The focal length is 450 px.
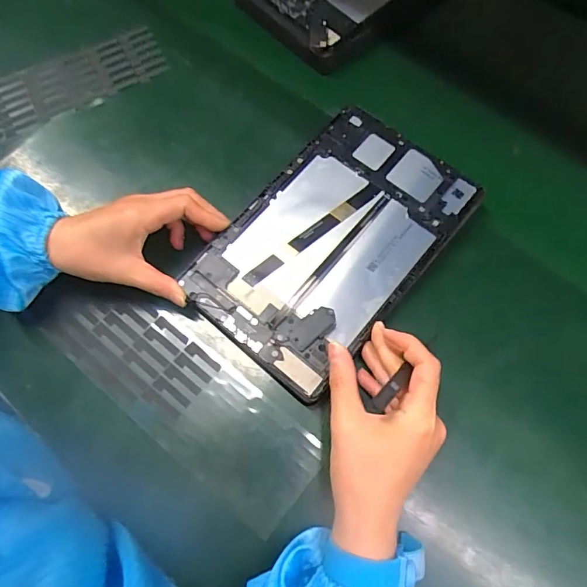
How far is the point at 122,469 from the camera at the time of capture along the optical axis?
13.93 inches

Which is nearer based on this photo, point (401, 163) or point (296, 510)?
point (296, 510)

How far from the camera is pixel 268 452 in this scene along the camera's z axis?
0.357m

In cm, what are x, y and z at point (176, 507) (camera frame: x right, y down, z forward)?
(-9.1, 16.5, 34.7)

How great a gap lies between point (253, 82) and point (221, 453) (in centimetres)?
40.2

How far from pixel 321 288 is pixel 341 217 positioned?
0.069 meters

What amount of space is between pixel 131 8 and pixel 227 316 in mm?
418

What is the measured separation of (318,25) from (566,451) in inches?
18.61

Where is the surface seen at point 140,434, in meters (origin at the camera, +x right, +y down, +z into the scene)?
(-0.124, 0.114, 0.363)

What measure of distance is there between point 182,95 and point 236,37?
124 mm

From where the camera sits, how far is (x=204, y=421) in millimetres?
366

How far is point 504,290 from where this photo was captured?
401 millimetres

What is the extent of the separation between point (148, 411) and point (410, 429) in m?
0.210

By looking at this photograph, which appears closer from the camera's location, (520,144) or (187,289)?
(187,289)

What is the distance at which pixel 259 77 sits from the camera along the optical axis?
51.5 centimetres

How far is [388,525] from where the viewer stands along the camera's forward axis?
284 mm

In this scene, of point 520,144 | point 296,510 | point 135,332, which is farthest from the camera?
point 520,144

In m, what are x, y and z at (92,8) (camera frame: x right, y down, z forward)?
(-0.243, -0.344, 0.540)

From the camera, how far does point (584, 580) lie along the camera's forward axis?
1.063 ft

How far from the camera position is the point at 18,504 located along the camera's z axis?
25.6 cm

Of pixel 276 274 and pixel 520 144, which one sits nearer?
pixel 276 274

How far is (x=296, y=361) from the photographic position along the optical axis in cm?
35.3

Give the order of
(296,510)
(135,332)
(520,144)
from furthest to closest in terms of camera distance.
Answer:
(520,144) → (135,332) → (296,510)
